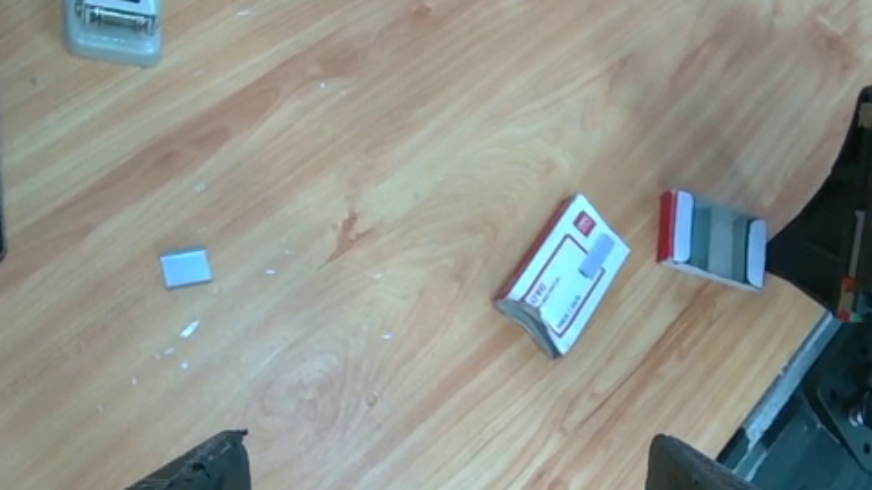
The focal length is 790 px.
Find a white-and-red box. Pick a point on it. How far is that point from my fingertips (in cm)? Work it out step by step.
Where the fingertips would meet: at (445, 451), depth: about 14.9 cm
White-and-red box: at (554, 292), depth: about 35.4 cm
Ahead = object depth - fingertip depth = 35.4 - 14.9 = 20.5 cm
Right of the fingertips: about 4.7 cm
Down from the fingertips: about -4.7 cm
Distance = sqrt(ahead^2 + right^2 + down^2) = sqrt(20.5^2 + 4.7^2 + (-4.7)^2) = 21.6 cm
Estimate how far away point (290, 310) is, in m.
0.307
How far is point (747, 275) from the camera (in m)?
0.419
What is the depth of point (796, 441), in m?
0.432
